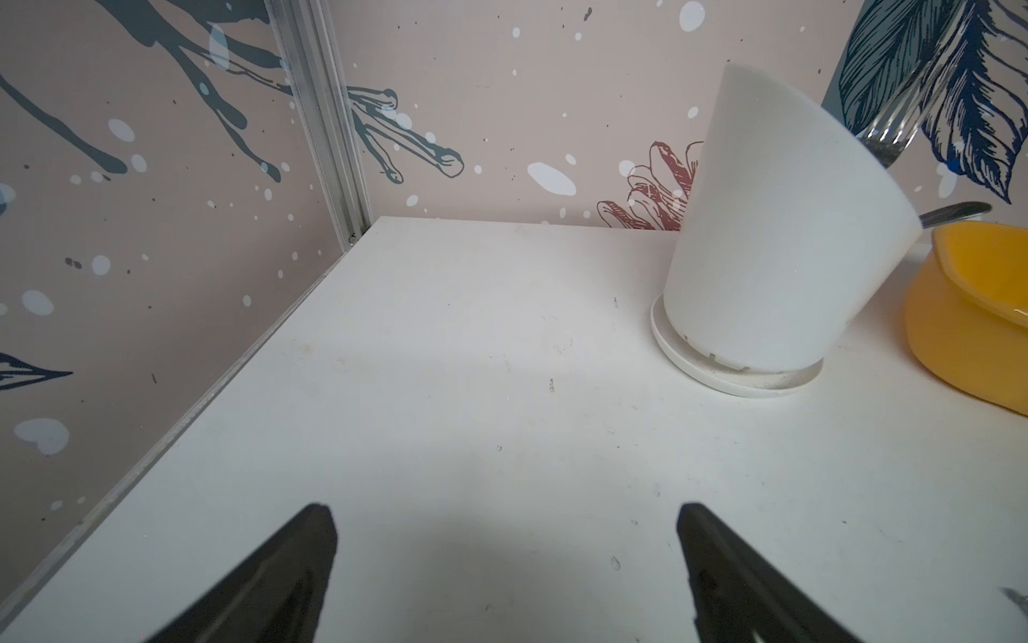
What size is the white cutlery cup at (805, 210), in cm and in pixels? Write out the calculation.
Actual span ≈ 13.7 cm
Edge pixels: (759, 372), (832, 117)
Apparent span = √((832 - 759)² + (372 - 117)²) = 265 px
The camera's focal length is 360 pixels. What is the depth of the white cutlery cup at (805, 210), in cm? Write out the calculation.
Depth = focal length · actual span / apparent span = 360 · 13.7 / 265 = 18.6 cm
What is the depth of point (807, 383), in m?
0.247
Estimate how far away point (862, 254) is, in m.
0.178
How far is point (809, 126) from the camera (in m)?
0.161
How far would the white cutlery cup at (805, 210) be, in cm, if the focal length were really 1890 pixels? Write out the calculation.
Depth = focal length · actual span / apparent span = 1890 · 13.7 / 265 = 97.7 cm
